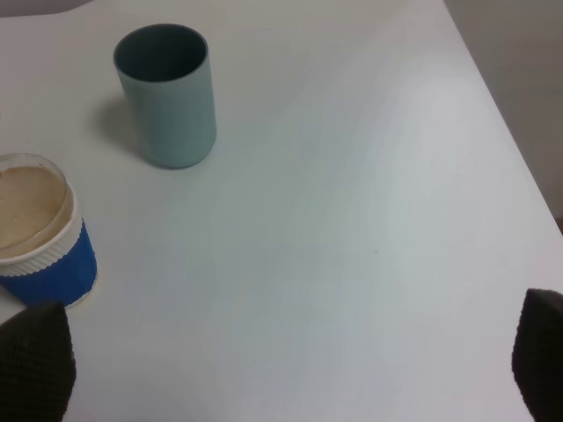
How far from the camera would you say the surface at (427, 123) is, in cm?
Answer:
49.0 cm
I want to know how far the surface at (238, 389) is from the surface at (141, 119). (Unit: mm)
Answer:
213 mm
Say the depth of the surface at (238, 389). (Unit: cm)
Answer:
33.5 cm
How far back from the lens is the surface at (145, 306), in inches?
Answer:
14.6 in
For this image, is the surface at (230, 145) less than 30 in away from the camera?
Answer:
Yep
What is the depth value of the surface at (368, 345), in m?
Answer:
0.353 m
